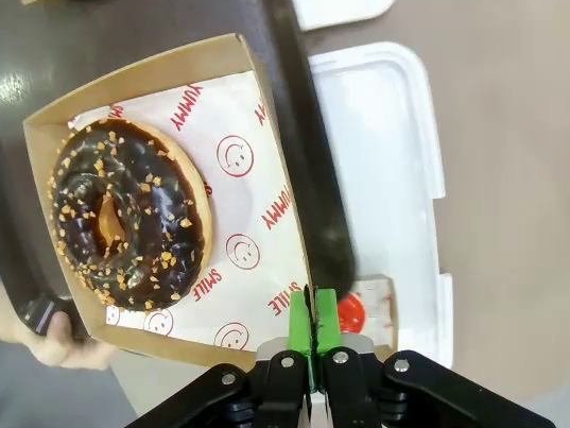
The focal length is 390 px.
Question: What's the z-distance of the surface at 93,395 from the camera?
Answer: About 79.5 inches

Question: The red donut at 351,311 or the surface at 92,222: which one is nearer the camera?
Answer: The surface at 92,222

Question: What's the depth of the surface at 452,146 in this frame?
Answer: About 16.5 inches

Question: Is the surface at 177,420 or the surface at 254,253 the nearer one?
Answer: The surface at 177,420

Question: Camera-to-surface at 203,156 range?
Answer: About 6.3 inches

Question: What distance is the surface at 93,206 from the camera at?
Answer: About 6.1 inches

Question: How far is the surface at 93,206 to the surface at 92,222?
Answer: About 0.3 inches

